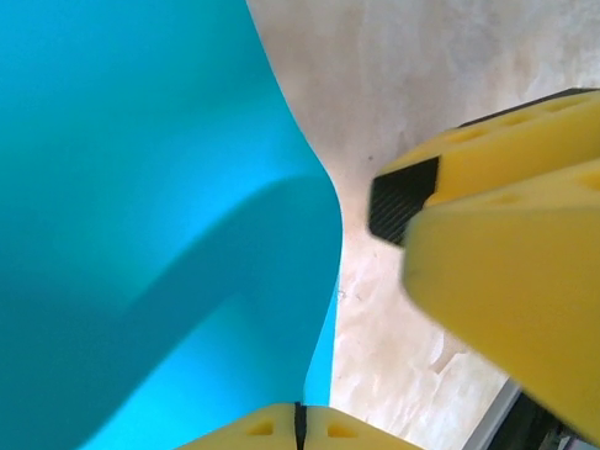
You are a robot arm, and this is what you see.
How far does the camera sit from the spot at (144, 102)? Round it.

0.10m

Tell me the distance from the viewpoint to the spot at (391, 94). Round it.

0.16m

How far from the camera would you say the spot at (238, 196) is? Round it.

0.12m

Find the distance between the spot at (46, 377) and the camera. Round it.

0.09m

